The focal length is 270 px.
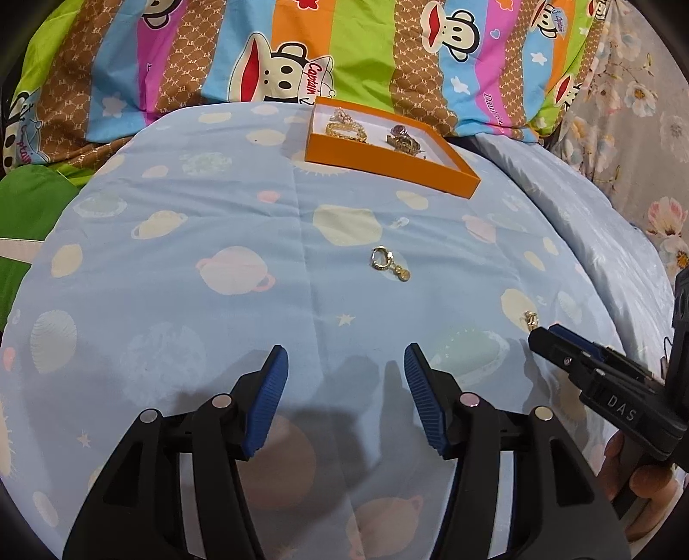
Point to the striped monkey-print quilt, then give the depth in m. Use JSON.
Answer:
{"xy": [366, 56], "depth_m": 0.412}

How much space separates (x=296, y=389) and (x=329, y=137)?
22.2 centimetres

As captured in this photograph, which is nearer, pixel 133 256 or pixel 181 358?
pixel 181 358

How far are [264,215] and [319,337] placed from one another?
0.104 m

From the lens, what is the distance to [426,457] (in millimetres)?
108

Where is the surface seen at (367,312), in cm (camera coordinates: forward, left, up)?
(15.6, -1.4, -1.9)

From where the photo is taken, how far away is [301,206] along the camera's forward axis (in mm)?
203

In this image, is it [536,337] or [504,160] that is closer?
[536,337]

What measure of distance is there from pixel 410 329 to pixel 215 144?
27.6 cm

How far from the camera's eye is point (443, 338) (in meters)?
0.156

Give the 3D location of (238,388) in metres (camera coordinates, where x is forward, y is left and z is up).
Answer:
(0.082, 0.037, -0.038)

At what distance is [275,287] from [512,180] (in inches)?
20.30

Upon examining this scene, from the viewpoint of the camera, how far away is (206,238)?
0.530 ft

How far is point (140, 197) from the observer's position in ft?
0.560

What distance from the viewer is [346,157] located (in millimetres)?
250

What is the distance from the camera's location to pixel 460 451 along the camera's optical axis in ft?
0.198

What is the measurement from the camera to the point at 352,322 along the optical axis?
14.9 centimetres

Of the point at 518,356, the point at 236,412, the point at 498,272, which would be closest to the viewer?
the point at 236,412
